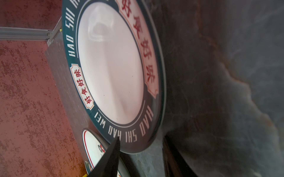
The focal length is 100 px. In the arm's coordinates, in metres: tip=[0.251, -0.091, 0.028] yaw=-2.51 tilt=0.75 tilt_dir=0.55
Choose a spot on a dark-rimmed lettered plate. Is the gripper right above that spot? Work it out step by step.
Dark-rimmed lettered plate: pixel (110, 68)
Going straight down, the gripper lands at: (139, 142)
Error right in the picture ~ -0.052 m
Error up in the picture ~ 0.056 m
Picture right, in the arm's axes = (cos(yaw), sin(yaw)) = (cos(-2.51), sin(-2.51)) = (-0.807, -0.590)
Picture up, in the arm's axes = (-sin(yaw), cos(yaw)) = (0.590, -0.807)
Move = error right * picture right + error up * picture up = -0.052 * (-0.807, -0.590) + 0.056 * (0.590, -0.807) = (0.075, -0.015) m
Goal = tip + move = (0.251, -0.091) + (0.075, -0.015) = (0.326, -0.106) m
Length of the move = sqrt(0.075**2 + (-0.015)**2) = 0.076 m
Lined up (within 0.02 m)? 0.076 >= 0.02, so no
